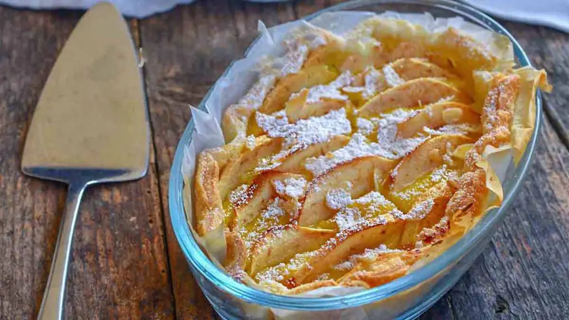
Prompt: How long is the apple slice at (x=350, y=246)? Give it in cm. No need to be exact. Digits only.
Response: 7

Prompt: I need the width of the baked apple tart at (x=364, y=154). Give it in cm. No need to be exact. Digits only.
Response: 15

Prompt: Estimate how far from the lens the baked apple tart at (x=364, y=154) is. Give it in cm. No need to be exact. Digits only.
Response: 62

